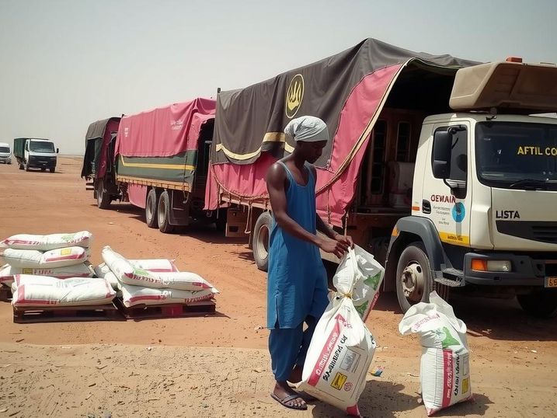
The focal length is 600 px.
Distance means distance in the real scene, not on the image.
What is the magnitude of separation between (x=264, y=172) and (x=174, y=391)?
19.7ft

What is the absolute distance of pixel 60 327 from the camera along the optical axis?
605 centimetres

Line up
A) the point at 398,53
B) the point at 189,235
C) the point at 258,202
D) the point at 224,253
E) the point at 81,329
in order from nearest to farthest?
the point at 81,329, the point at 398,53, the point at 258,202, the point at 224,253, the point at 189,235

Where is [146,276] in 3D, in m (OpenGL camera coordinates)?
(-1.45, -0.74, -6.54)

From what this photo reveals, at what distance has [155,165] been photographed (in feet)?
50.9

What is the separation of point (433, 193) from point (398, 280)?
45.2 inches

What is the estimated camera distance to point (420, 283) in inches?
269

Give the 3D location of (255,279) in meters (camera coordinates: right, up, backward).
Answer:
(-0.36, -1.10, -9.39)

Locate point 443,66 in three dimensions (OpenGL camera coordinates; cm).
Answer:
(193, 167, -707)

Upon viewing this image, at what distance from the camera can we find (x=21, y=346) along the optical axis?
515 centimetres

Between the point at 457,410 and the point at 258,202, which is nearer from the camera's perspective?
the point at 457,410

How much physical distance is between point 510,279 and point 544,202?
2.91 feet

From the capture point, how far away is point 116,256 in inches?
276

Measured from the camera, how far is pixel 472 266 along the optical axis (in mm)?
6221

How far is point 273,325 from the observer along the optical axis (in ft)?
12.7

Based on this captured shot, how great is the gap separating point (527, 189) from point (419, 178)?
4.32ft

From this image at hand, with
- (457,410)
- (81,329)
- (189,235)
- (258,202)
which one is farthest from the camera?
(189,235)

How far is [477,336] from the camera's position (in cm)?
664

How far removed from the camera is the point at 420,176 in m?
7.21

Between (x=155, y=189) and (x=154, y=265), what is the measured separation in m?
9.06

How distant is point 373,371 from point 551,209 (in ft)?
9.23

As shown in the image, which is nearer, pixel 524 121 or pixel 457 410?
pixel 457 410

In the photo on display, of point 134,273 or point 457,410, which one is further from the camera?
point 134,273
